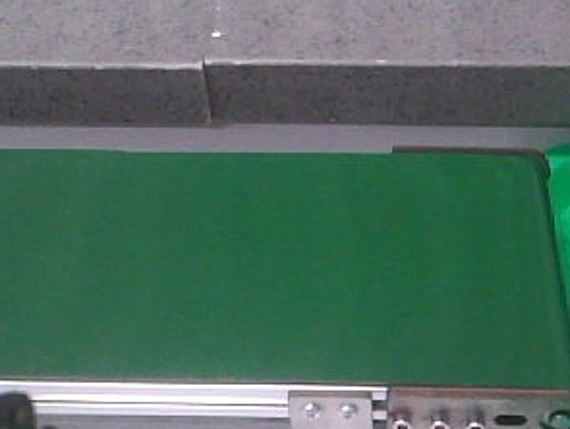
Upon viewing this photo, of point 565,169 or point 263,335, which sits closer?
point 263,335

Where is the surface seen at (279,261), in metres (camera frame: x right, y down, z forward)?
(-0.003, 0.021, 0.431)

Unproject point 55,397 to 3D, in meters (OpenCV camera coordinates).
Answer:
(-0.092, 0.073, 0.391)

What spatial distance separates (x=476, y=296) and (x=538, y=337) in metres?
0.033

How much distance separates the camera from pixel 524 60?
1.628 ft

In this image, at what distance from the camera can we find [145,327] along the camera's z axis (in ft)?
1.336

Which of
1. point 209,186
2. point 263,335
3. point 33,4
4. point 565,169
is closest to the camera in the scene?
point 263,335

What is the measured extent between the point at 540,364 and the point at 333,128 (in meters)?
0.205

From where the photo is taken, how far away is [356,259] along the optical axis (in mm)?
429

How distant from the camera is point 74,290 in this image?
42.7cm

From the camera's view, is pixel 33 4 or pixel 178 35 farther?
pixel 33 4

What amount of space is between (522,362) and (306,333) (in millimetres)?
89

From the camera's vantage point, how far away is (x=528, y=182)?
1.505ft

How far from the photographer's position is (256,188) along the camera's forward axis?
468 mm

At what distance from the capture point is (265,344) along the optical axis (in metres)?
0.395

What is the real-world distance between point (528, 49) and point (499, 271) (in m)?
0.148

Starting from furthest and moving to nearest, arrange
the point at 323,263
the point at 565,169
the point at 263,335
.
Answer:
1. the point at 565,169
2. the point at 323,263
3. the point at 263,335

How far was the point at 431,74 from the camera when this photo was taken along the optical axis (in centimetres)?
50.3

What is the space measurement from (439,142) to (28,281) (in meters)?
0.236

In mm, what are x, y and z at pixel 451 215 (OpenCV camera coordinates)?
(78, 0, 445)

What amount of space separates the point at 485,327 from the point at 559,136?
17.9 centimetres

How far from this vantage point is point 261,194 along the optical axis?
46.5 cm

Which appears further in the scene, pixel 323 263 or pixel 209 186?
pixel 209 186
